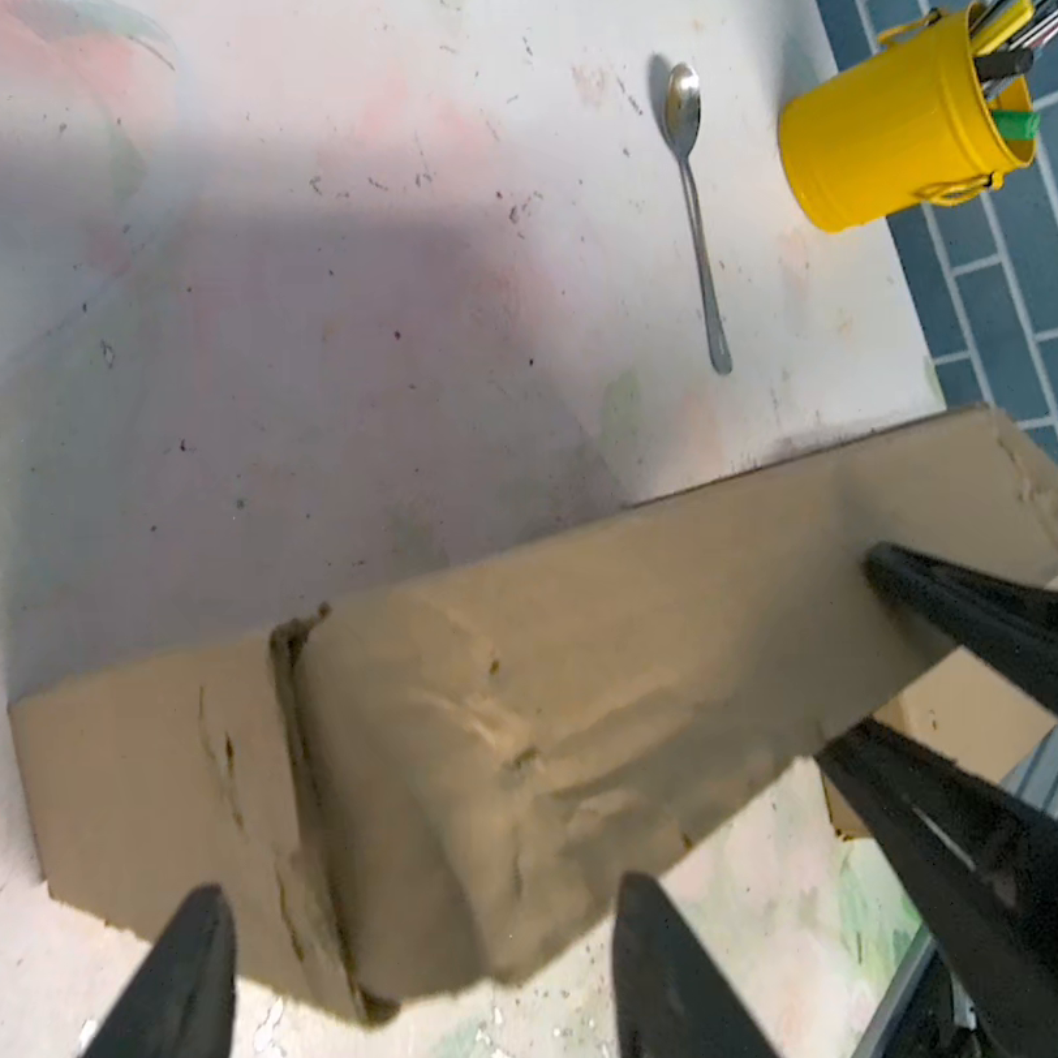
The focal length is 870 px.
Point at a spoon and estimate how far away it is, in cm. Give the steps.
Position in the image: (679, 119)
Endpoints: (676, 66), (710, 361)
Size in the image = sqrt((710 - 676)^2 + (361 - 66)^2) = 297 px
Physical size ≈ 15.8 cm
Distance = focal length * physical size / size in the image = 870 * 15.8 / 297 = 46.3 cm
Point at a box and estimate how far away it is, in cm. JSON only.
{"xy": [418, 770], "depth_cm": 11.5}
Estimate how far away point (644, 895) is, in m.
0.089
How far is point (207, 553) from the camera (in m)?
0.290
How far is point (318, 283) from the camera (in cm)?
33.7
